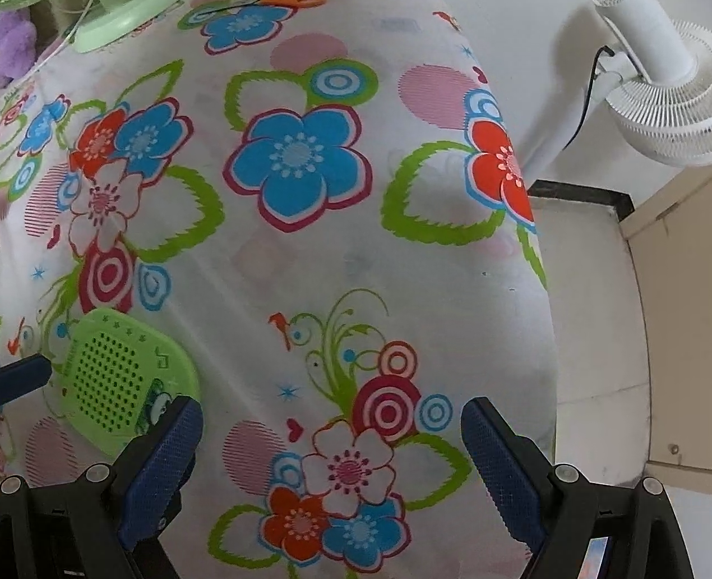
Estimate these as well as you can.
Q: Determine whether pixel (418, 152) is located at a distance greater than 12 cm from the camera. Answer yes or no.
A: Yes.
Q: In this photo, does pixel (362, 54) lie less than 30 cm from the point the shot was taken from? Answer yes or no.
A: Yes.
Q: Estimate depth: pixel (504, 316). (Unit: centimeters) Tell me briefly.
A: Along the camera's viewing axis, pixel (504, 316) is 15.3 cm out.
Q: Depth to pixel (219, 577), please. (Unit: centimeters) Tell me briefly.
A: In camera coordinates, pixel (219, 577) has a depth of 11.6 cm.
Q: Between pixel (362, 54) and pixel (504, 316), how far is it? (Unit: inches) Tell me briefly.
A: A string stretched from pixel (504, 316) to pixel (362, 54) would measure 7.7 in.
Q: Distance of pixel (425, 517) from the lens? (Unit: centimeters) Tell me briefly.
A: The z-distance from the camera to pixel (425, 517) is 12.8 cm.
